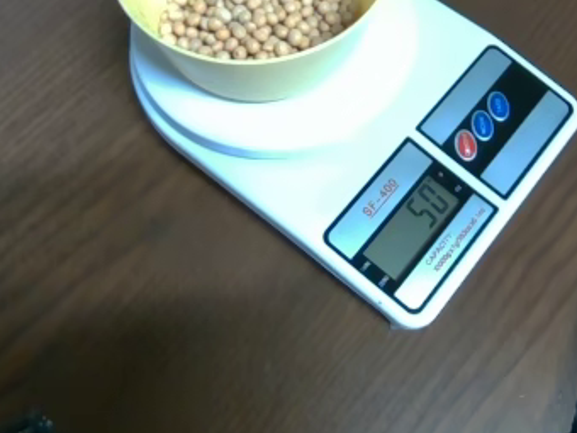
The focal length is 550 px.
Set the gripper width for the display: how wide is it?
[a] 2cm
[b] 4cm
[a] 2cm
